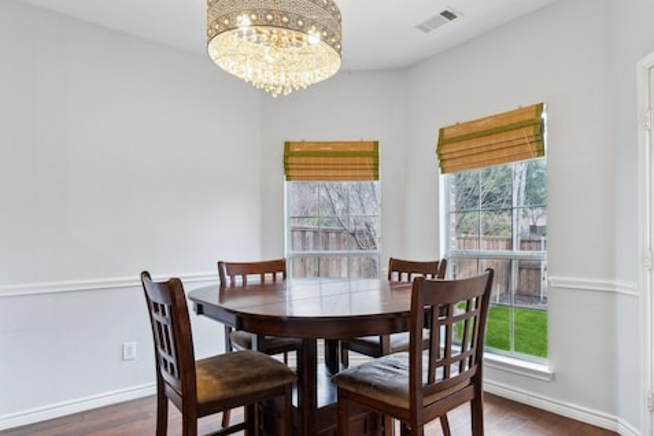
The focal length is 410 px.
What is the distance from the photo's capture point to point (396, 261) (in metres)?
2.76

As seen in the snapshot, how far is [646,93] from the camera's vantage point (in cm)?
202

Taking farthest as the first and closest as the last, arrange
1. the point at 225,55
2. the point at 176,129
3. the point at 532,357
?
the point at 176,129 > the point at 532,357 > the point at 225,55

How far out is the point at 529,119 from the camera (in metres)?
2.65

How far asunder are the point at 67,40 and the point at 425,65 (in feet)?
8.40

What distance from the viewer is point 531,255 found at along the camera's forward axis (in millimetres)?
2726

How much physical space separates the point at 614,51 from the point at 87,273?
357 centimetres

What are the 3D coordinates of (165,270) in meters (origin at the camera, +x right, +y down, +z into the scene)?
(-1.20, 0.40, 3.19)

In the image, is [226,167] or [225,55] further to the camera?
[226,167]

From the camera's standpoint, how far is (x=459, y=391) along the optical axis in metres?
1.43

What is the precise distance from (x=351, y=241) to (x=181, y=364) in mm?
2363

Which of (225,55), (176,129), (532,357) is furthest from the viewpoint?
(176,129)

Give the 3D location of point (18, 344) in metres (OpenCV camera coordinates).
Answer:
(-1.86, 0.78, 2.64)

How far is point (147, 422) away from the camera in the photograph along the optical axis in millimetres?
2585

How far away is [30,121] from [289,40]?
1.86m

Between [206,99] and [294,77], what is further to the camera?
[206,99]

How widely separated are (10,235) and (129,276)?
706 millimetres

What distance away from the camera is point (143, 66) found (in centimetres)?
321

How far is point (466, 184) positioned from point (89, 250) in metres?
2.75

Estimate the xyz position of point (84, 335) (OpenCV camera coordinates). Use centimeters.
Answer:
(-160, 79, 286)

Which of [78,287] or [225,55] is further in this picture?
[78,287]

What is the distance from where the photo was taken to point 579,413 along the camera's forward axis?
2328mm

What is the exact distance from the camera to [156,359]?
5.57ft
